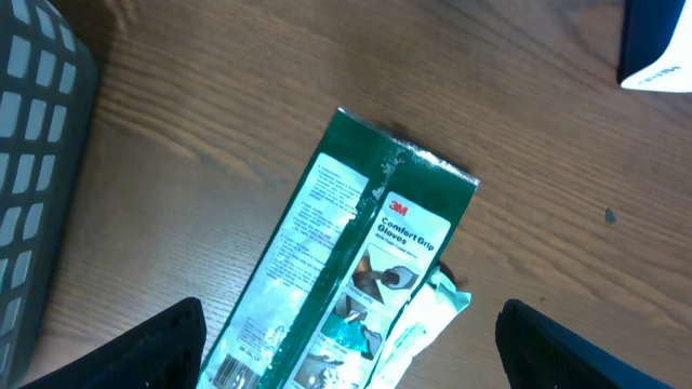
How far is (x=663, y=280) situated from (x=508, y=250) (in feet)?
0.542

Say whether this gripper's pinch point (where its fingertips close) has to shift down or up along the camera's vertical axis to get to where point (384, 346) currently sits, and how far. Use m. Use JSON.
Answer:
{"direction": "down", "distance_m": 0.094}

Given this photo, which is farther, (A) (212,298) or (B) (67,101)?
(A) (212,298)

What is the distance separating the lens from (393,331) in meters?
0.299

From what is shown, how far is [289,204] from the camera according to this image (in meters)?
0.315

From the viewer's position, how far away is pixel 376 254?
294 millimetres

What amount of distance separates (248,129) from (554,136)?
0.938 ft

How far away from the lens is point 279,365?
30.0cm

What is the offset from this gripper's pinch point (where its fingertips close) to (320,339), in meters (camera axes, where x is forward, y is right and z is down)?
(0.199, -0.023, 0.088)

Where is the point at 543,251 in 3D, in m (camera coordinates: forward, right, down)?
(0.337, 0.188, 0.054)

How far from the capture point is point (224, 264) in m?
0.316

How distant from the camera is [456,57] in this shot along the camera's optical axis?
322 millimetres

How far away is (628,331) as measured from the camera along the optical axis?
347 millimetres

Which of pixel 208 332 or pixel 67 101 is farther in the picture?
pixel 208 332

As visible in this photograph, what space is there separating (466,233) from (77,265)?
0.353m

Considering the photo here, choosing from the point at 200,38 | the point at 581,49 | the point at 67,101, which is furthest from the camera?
the point at 581,49

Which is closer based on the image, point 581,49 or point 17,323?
point 17,323

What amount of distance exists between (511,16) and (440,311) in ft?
0.914

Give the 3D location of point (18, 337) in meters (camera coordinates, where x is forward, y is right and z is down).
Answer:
(0.276, -0.262, 0.113)

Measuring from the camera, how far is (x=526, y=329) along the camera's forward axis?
8.1cm

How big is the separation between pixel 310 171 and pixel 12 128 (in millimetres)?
199

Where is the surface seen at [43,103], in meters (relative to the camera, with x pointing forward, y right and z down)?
(0.232, -0.203, -0.061)

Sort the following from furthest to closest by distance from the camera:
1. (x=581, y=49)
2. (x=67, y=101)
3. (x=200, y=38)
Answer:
(x=581, y=49)
(x=200, y=38)
(x=67, y=101)

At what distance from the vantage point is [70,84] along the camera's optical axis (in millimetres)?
257

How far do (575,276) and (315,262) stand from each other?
0.835ft

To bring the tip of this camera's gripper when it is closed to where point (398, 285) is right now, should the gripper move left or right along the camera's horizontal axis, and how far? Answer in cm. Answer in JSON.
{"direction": "right", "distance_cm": 4.2}

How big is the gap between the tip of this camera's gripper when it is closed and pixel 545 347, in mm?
48
